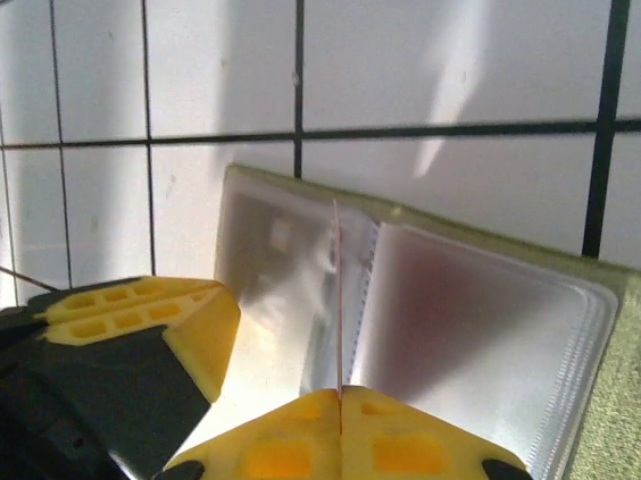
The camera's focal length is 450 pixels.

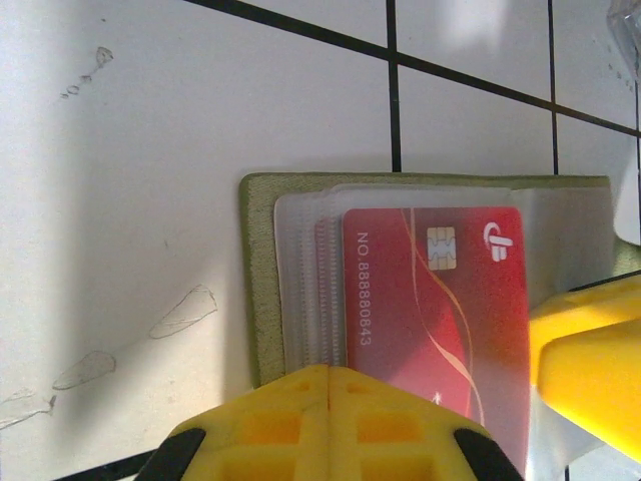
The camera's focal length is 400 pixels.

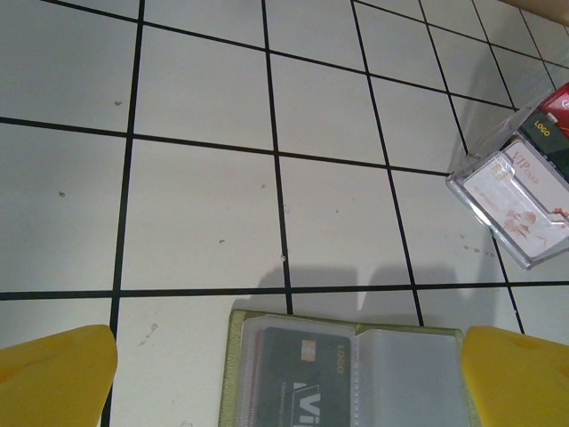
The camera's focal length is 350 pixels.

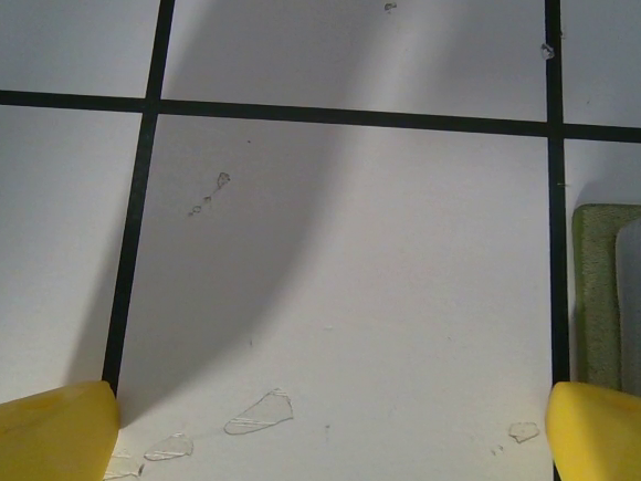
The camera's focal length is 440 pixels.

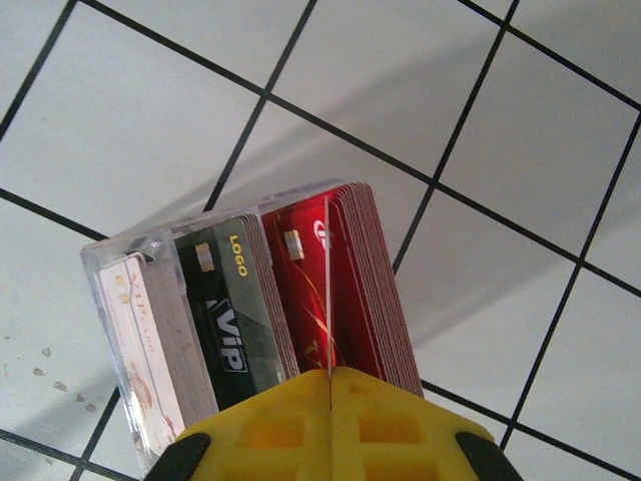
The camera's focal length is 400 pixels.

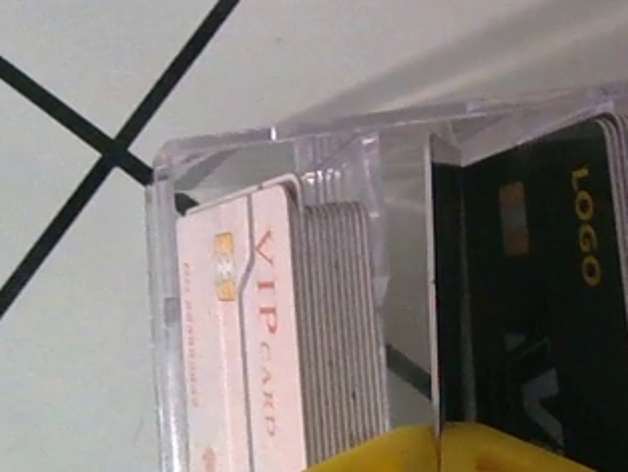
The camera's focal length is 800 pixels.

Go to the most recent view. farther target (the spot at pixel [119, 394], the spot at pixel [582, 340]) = The spot at pixel [119, 394].
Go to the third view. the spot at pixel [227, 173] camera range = 23.8 centimetres.
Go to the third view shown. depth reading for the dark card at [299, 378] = 19.3 centimetres.
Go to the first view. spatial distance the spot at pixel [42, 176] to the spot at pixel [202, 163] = 17.5 centimetres.
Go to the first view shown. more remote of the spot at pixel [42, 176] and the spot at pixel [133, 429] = The spot at pixel [42, 176].
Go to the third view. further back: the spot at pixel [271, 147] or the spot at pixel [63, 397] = The spot at pixel [271, 147].
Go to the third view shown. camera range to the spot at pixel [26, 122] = 20.4 centimetres.
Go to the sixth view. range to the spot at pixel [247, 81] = 17.0 centimetres.
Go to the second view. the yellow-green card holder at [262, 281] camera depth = 9.4 centimetres.
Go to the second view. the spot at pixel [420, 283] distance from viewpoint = 9.7 centimetres.
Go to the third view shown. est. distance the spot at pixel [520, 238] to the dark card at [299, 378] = 23.2 centimetres.
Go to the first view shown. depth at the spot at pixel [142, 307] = 15.9 centimetres.
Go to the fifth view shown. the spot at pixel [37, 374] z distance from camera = 18.4 centimetres.
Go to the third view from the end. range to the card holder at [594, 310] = 9.7 centimetres.
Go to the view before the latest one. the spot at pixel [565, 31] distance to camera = 22.7 centimetres.
